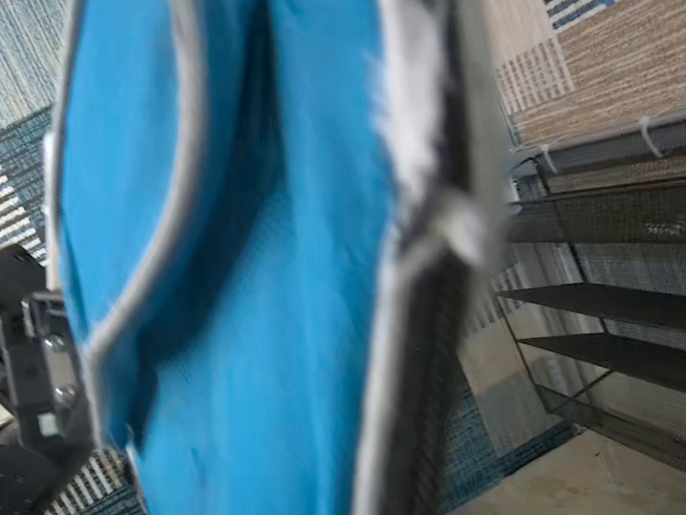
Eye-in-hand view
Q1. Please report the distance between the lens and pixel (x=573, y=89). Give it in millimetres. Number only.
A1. 704

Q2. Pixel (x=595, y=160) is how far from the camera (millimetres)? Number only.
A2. 684

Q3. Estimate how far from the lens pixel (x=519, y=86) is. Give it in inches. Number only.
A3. 30.5

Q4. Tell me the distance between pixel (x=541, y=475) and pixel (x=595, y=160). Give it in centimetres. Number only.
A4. 41.3

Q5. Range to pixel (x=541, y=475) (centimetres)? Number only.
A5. 81.4

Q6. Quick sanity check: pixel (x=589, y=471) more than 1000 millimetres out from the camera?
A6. no

